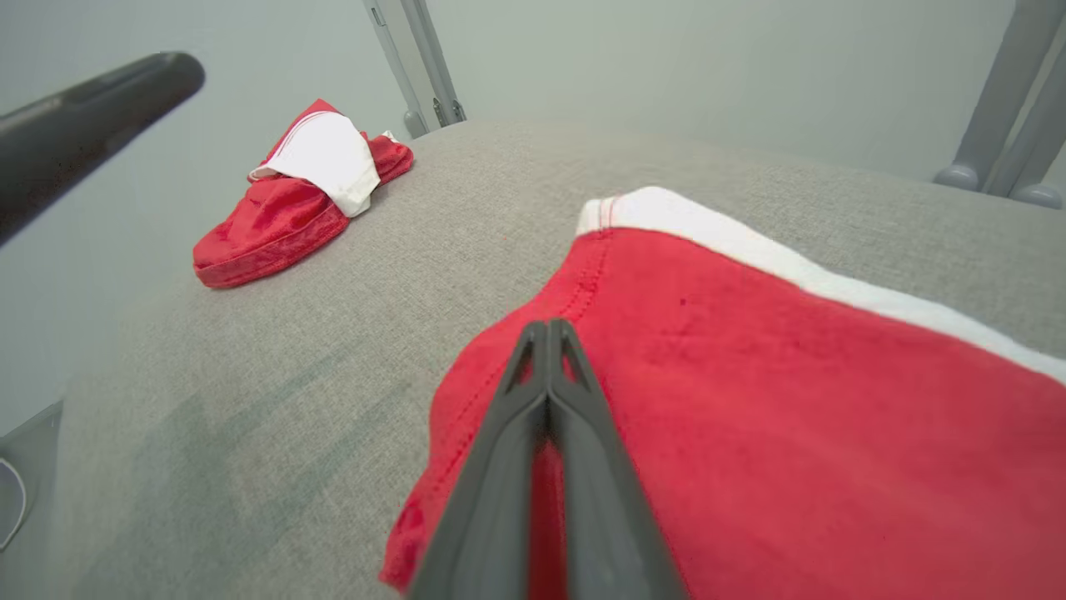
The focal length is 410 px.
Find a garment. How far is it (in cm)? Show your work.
Position in the image: (320, 173)
Endpoints: (205, 284), (364, 132)
Span in pixels = √((364 − 205)² + (284 − 132)²) = 220 px
Physical span ≈ 17.1 cm
Depth = focal length × physical span ÷ span in pixels = 410 × 17.1 ÷ 220 = 31.9 cm
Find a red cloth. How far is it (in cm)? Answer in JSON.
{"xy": [283, 222], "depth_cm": 30.5}
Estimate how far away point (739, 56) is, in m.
0.510
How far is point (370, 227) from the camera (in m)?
0.314
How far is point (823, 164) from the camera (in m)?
0.262
